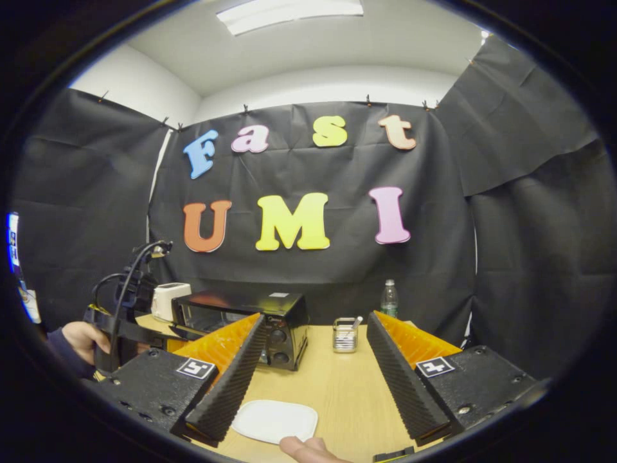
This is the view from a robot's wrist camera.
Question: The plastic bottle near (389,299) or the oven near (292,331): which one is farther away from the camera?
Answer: the plastic bottle

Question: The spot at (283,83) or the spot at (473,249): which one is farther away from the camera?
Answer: the spot at (283,83)

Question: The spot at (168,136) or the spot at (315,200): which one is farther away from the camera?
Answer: the spot at (168,136)

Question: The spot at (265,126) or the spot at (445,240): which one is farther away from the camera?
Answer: the spot at (265,126)

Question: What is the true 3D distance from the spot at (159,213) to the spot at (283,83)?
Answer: 191.4 centimeters

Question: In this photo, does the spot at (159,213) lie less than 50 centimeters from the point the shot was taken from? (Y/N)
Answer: N

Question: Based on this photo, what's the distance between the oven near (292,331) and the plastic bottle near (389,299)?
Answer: 36.4 centimeters

